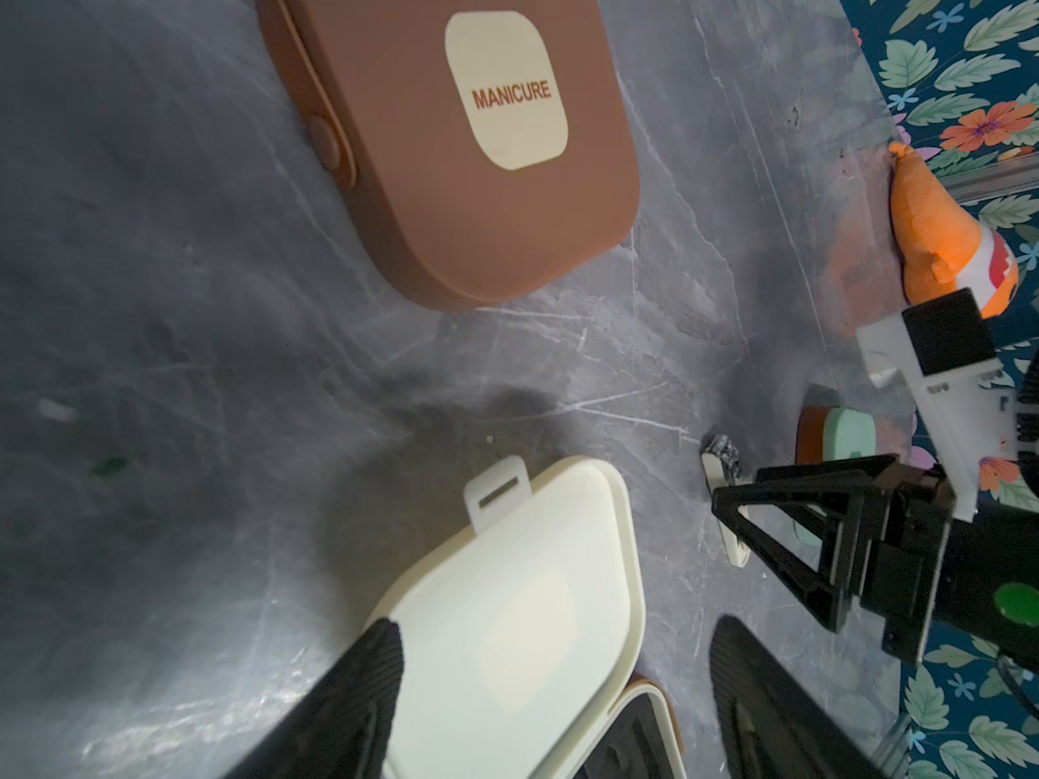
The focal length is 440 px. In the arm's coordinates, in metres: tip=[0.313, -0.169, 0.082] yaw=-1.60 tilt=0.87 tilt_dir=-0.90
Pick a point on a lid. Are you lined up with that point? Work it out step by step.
Lid: at (523, 620)
Spot straight below the gripper: (443, 569)
Gap right in the image ≈ 0.035 m
Gap up in the image ≈ -0.026 m
Image right, in the arm's axes = (cos(yaw), sin(yaw)) = (cos(-1.60), sin(-1.60)) = (-0.029, -1.000)
Image up, in the arm's axes = (-sin(yaw), cos(yaw)) = (1.000, -0.029)
Move = gap right × image right + gap up × image up = 0.035 × (-0.029, -1.000) + (-0.026) × (1.000, -0.029) = (-0.027, -0.034) m
Goal = tip + move = (0.313, -0.169) + (-0.027, -0.034) = (0.286, -0.203) m
Distance to move = √((-0.027)² + (-0.034)²) = 0.043 m
Lined up (within 0.02 m)? 0.043 ≥ 0.02, so no
